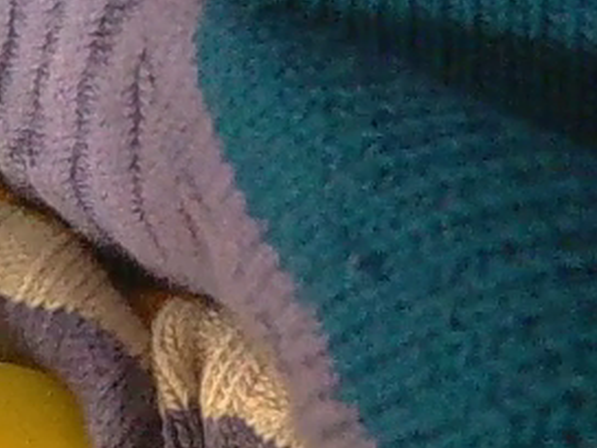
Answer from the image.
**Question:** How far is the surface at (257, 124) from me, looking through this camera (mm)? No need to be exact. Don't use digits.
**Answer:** sixty-nine millimetres

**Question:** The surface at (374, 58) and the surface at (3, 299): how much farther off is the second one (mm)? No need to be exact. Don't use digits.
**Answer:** thirty-four millimetres

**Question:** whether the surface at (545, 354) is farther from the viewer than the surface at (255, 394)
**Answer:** no

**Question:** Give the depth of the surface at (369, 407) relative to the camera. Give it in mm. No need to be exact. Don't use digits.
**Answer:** fifty-six millimetres

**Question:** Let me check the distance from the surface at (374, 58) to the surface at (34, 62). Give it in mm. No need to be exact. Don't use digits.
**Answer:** fifty millimetres

